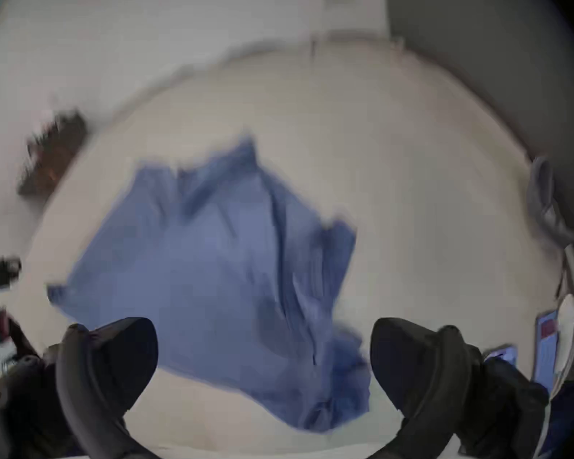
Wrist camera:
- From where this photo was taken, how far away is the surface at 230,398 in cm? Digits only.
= 20.0
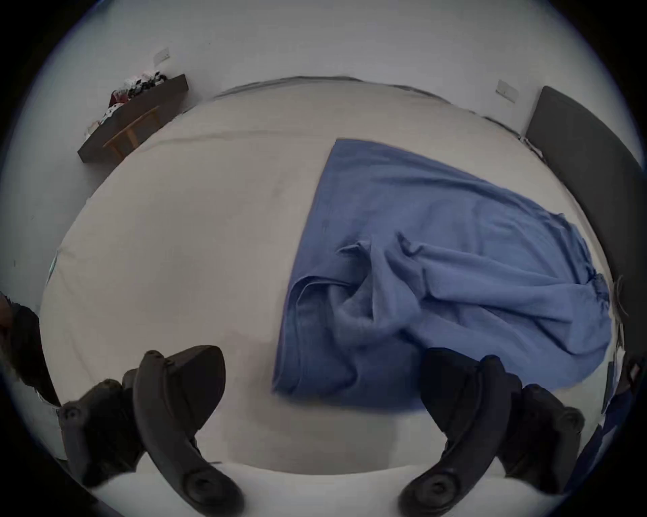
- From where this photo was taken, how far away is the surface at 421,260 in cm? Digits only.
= 14.4
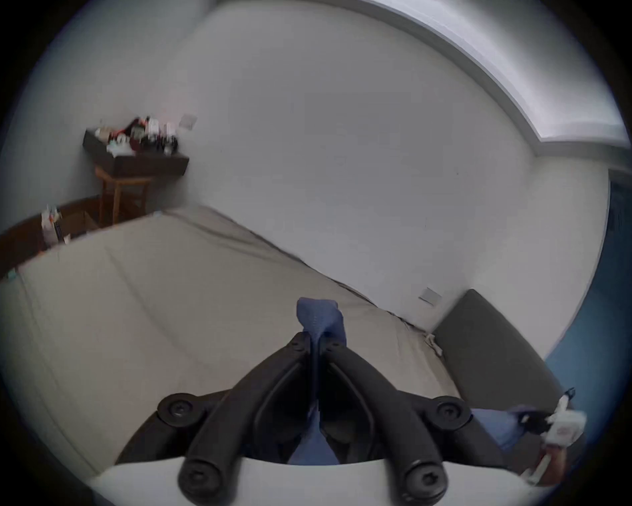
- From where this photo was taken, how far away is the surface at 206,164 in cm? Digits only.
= 107.5
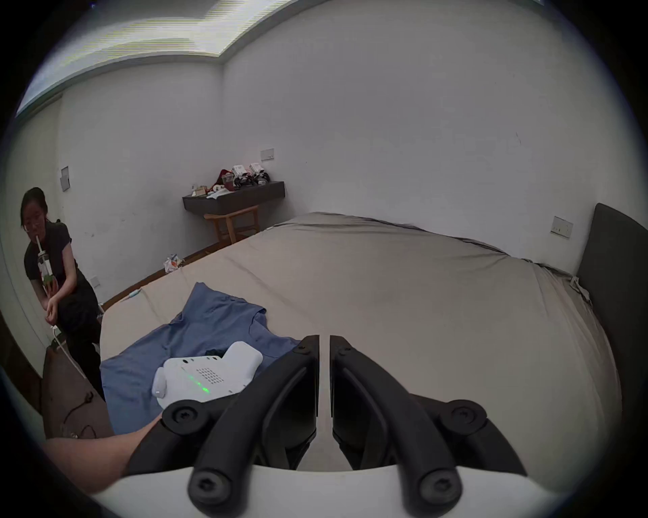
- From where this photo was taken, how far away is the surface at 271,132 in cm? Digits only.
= 134.4
